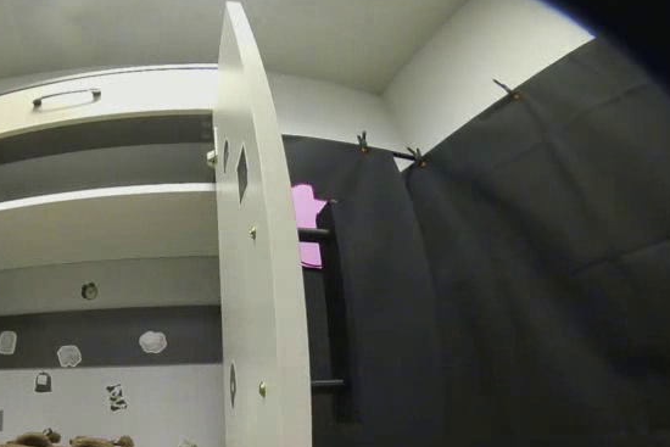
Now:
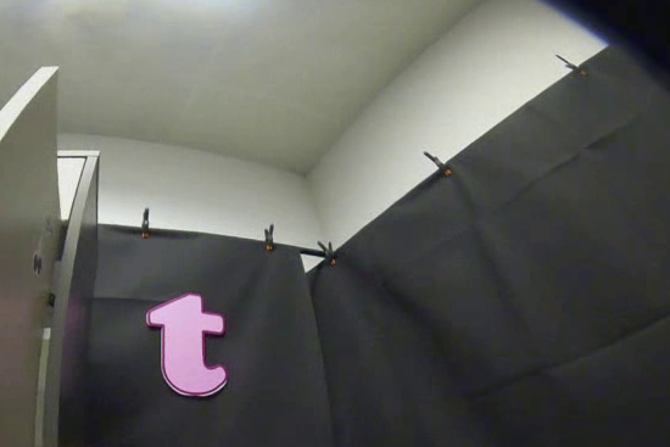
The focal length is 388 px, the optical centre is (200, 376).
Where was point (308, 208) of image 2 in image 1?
[388, 122]
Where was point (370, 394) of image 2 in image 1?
[468, 276]
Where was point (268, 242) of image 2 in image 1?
[363, 146]
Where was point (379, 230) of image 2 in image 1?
[461, 140]
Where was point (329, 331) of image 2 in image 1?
[427, 224]
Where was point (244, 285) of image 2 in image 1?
[346, 181]
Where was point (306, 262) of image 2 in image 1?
[399, 163]
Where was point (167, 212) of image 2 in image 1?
hidden
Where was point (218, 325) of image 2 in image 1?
[329, 211]
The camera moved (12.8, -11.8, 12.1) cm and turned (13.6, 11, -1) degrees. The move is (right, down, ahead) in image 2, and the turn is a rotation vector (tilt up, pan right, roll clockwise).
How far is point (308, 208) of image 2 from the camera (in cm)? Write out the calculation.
Match in image 1: (388, 122)
Lens distortion: too large to triangulate
Depth by eye ≈ 199.4 cm
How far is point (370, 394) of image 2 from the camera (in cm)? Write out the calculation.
Match in image 1: (468, 276)
Lens distortion: too large to triangulate
Depth by eye ≈ 84.4 cm
